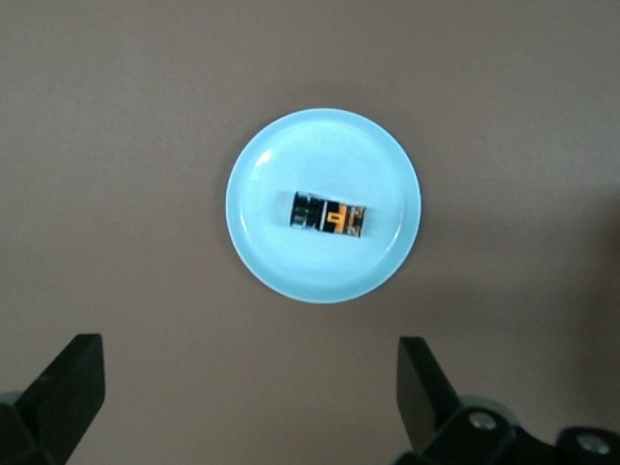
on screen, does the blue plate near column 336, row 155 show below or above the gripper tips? In the image, the blue plate near column 336, row 155 is above the gripper tips.
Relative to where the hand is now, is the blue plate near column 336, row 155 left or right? Relative to the gripper, the blue plate near column 336, row 155 is on the right.
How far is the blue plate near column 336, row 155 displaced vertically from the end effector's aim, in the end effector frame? To line the gripper up with the blue plate near column 336, row 155 in its own frame, it must move 5.2 centimeters up.
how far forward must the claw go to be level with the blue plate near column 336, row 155 The blue plate near column 336, row 155 lies ahead of the gripper tips, along the gripper axis, by 32.9 centimeters.
